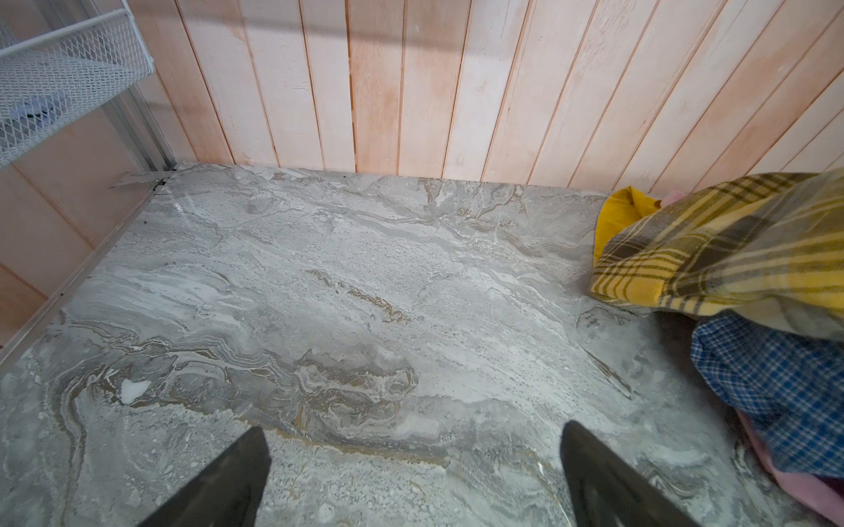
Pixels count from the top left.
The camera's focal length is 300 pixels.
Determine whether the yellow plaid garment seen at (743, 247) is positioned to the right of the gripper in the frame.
yes

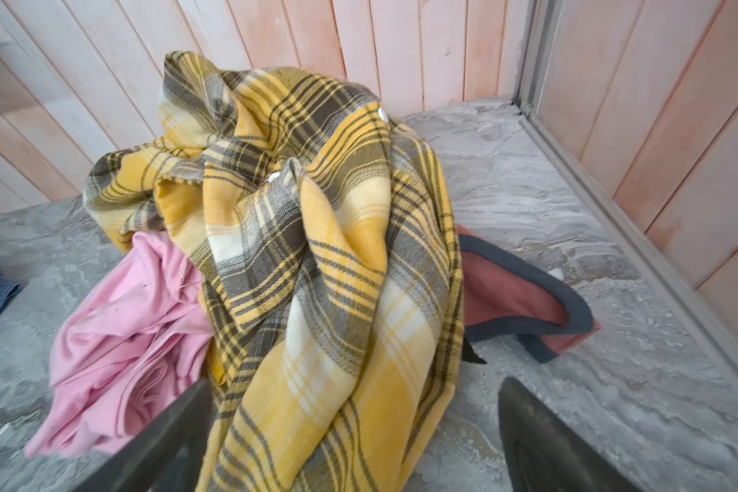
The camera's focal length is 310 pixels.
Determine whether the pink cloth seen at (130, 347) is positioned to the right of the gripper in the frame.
no

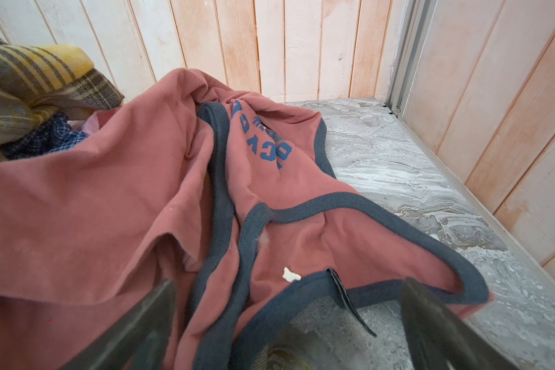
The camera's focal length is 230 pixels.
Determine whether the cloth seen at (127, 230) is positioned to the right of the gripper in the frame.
no

